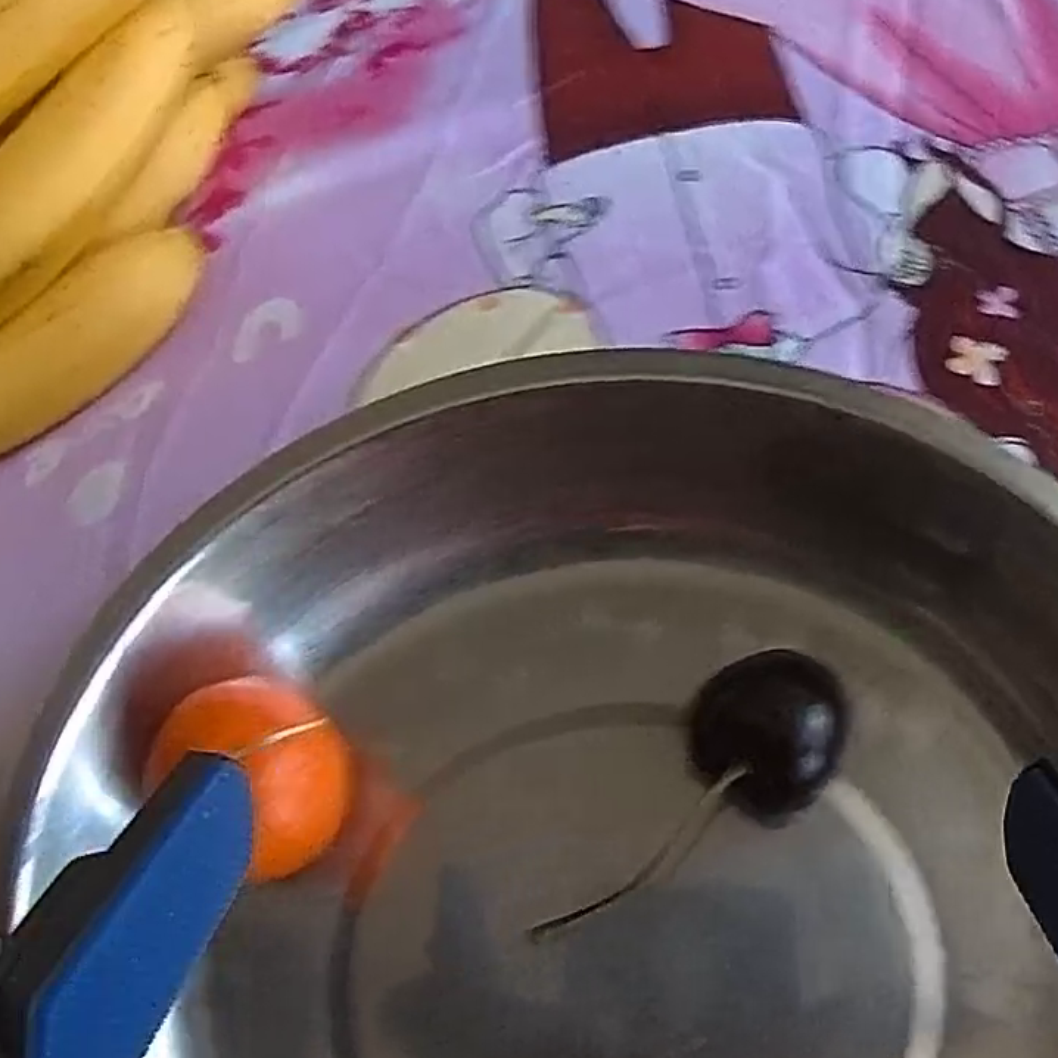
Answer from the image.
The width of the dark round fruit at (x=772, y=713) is 2.8 centimeters.
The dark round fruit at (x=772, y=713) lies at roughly 14.7 centimeters from the camera.
